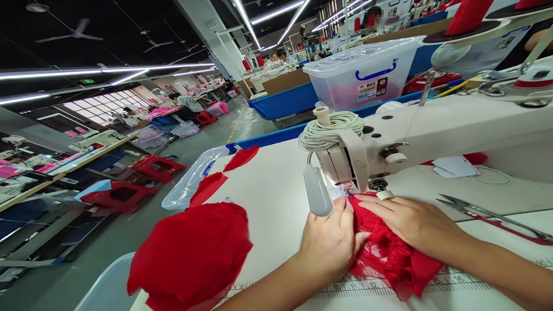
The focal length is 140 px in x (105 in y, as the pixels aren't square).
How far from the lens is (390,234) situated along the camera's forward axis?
0.197 meters

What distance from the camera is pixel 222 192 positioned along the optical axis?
473mm

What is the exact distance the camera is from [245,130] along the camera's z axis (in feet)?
11.204

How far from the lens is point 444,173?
0.252 metres

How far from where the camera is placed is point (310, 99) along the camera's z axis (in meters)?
1.663

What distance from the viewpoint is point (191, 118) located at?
17.483 feet

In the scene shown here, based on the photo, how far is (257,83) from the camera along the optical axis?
1.744 meters

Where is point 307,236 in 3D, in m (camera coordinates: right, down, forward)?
(0.051, 0.177, 0.235)

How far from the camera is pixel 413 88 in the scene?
4.310 feet

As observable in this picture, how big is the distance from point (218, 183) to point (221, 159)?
176mm

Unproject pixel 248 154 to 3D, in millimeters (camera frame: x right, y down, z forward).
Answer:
(-116, -8, 608)

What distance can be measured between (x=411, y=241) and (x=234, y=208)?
1.116ft

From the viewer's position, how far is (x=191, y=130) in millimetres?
5053

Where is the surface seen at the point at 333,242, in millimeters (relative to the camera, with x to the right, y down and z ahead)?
(87, 174, 210)

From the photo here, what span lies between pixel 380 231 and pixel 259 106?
5.385ft

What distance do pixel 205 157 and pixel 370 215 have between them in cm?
106.3

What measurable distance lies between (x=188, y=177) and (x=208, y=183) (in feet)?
1.452
